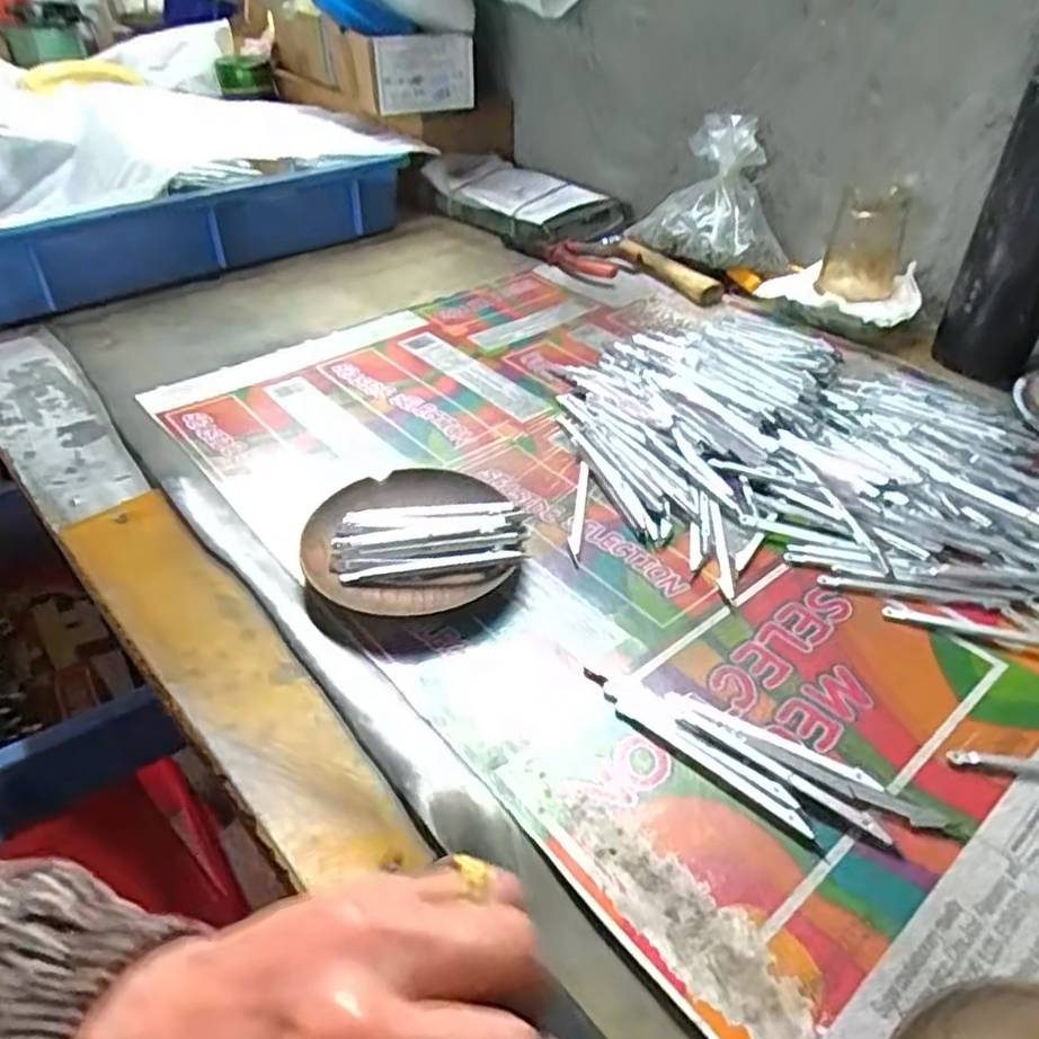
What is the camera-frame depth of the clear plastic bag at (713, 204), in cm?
67.0
